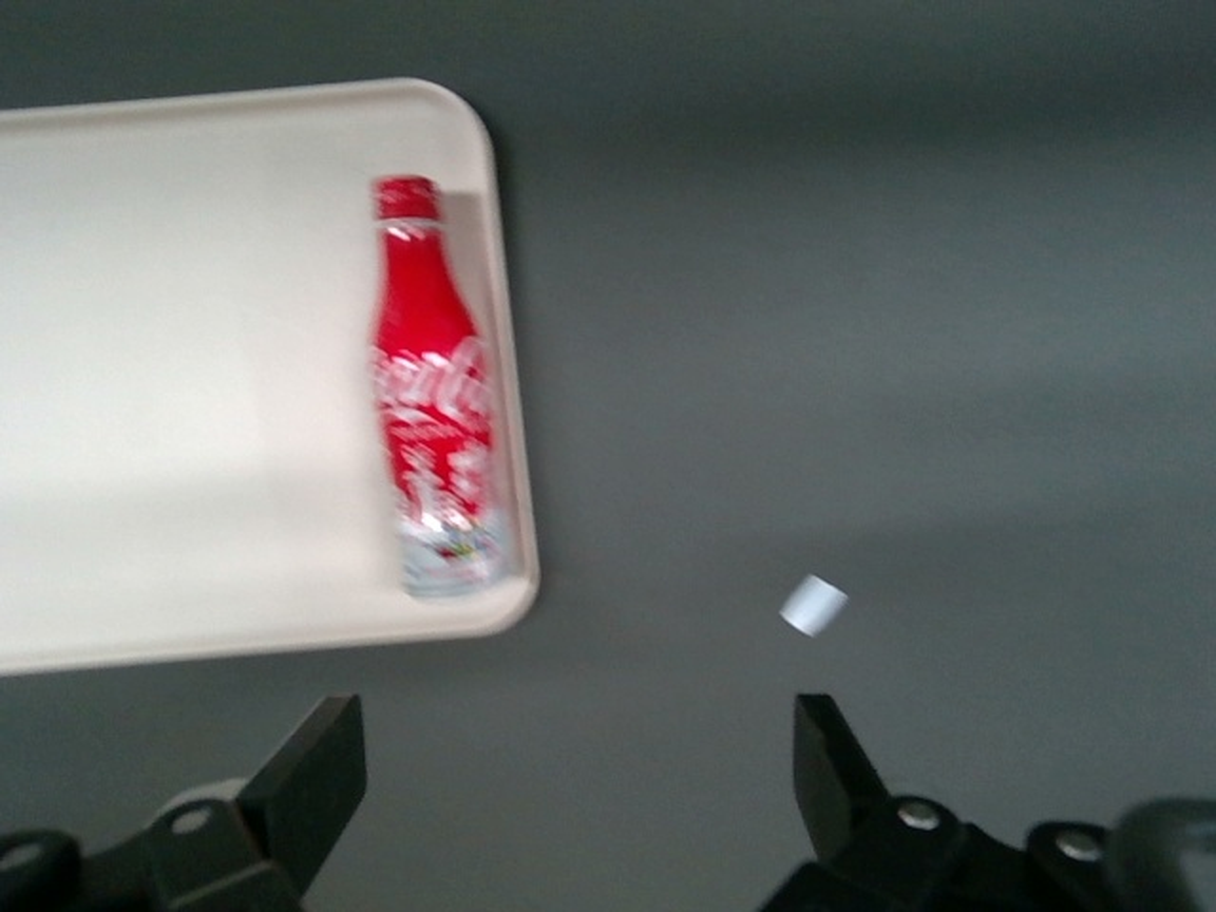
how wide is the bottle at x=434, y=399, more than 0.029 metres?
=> Yep
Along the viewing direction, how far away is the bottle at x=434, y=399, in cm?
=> About 32.6 centimetres
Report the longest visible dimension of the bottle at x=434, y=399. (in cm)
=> About 19.1 centimetres
